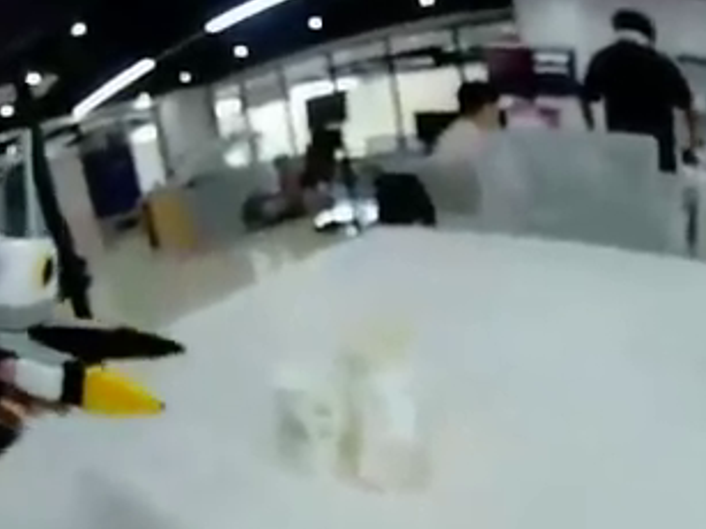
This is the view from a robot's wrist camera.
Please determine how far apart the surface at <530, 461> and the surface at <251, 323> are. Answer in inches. Estimated: 20.4 inches.
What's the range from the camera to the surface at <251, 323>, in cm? Its depth is about 77.3 centimetres.
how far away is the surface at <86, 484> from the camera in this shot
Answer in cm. Depth: 39.9 centimetres.
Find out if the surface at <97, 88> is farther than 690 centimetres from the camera no
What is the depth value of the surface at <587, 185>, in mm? Roughly 1028 millimetres.
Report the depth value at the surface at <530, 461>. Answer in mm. Approximately 368 millimetres.
